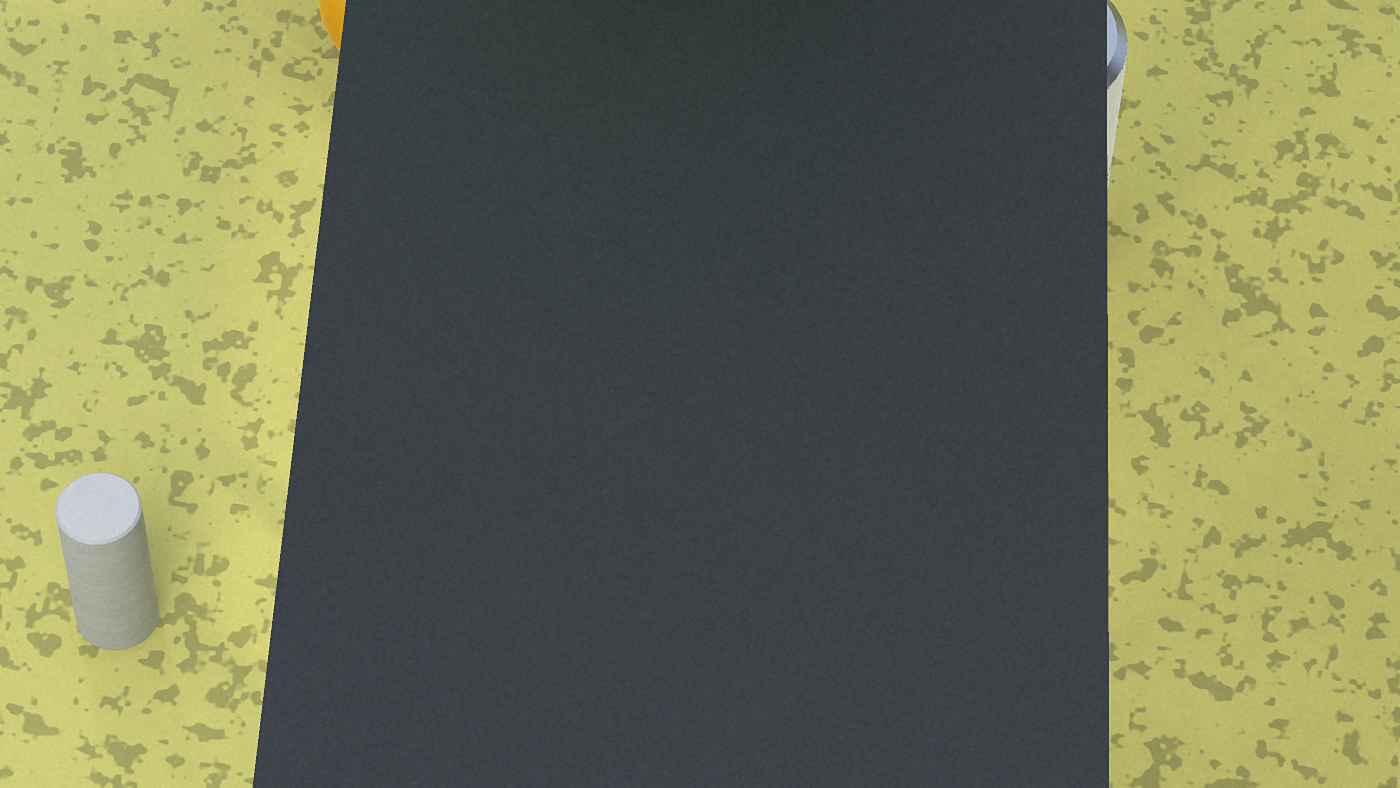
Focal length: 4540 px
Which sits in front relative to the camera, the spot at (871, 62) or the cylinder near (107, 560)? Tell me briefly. That's the spot at (871, 62).
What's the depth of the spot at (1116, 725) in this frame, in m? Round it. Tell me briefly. Around 1.6 metres.
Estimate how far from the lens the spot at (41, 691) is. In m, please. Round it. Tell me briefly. 1.6 metres or so.
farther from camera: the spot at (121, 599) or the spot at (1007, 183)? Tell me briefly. My answer is the spot at (121, 599).
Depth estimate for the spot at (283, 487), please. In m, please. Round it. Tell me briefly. Depth: 1.6 metres.
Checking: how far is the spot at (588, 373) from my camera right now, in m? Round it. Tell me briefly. Roughly 1.0 metres from the viewpoint.
